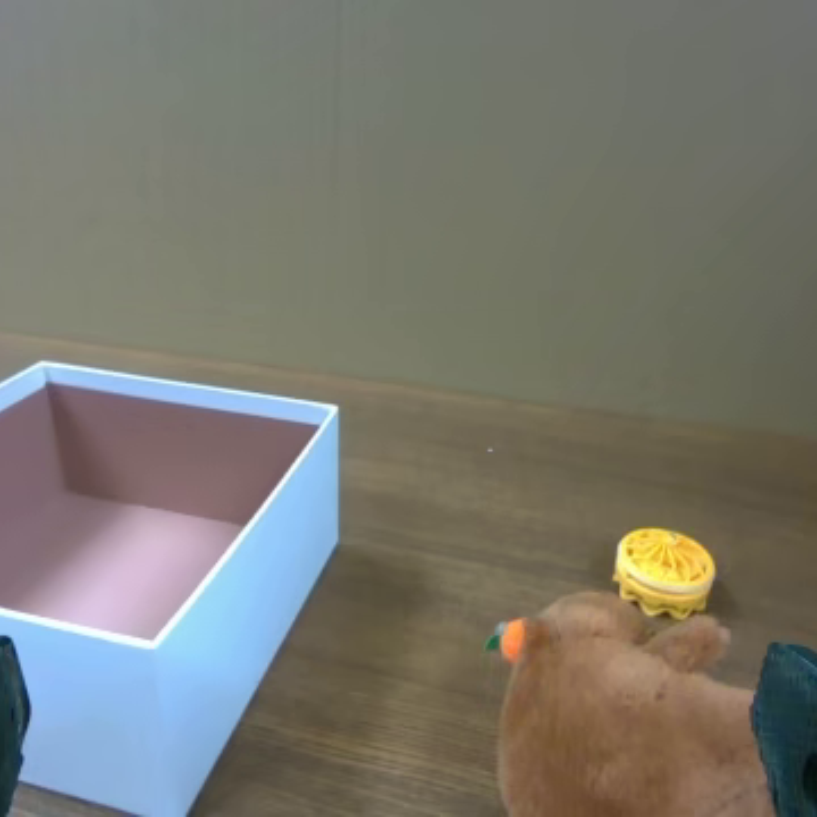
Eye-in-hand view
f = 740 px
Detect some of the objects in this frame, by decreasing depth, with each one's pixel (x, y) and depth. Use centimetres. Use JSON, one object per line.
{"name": "yellow round plastic object", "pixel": [659, 570], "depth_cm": 39.1}
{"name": "brown plush toy", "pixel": [604, 713], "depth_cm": 23.9}

